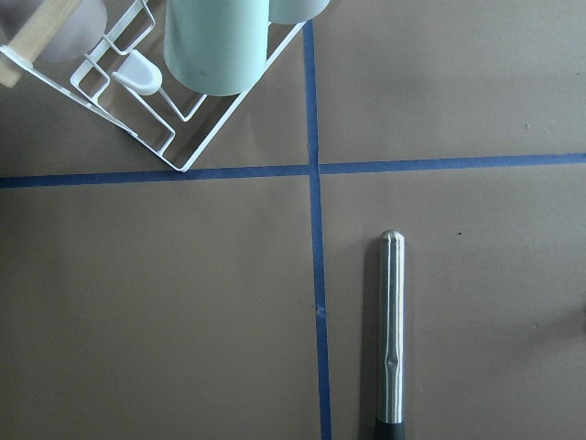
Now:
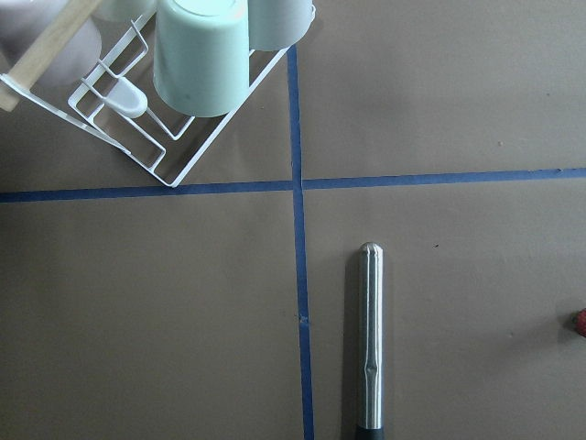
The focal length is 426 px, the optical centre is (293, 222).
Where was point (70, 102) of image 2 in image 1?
[72, 80]
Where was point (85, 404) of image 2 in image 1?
[93, 398]
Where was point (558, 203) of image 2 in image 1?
out of view
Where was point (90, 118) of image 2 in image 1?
[94, 98]
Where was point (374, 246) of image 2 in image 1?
[396, 233]
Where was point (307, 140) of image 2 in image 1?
[324, 122]
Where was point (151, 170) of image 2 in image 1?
[160, 153]
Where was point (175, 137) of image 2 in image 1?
[185, 118]
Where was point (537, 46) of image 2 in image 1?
[567, 22]
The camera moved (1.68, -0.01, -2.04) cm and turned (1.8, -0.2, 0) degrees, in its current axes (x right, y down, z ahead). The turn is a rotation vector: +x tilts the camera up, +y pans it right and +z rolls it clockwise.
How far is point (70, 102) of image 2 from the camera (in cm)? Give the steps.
Match in image 1: (72, 80)
Lens distortion: small
Without the rotation = (72, 80) rotated by (-1.8, 0.2, 0) degrees = (76, 95)
Parallax in y = 95 - 102 = -7 px, too small to triangulate
Estimated depth: about 41.6 cm
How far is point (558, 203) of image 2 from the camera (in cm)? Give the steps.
Match in image 1: out of view, so can't triangulate
Estimated depth: about 42.7 cm
